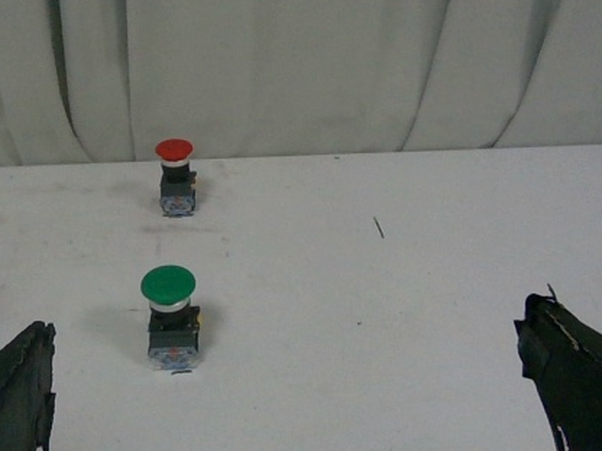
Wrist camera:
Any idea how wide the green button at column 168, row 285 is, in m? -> 0.036 meters.
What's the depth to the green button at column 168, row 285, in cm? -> 39.6 centimeters.
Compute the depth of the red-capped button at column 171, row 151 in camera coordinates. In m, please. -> 0.581 meters.
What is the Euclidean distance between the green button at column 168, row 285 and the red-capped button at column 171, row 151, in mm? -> 214 millimeters.
